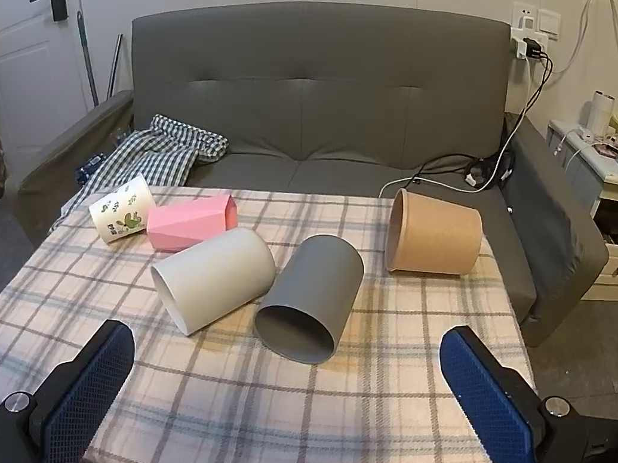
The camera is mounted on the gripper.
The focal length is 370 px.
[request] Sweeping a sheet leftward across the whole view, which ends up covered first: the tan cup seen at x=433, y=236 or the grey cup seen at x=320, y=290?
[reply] The tan cup.
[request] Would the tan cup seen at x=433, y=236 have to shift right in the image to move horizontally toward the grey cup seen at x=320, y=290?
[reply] No.
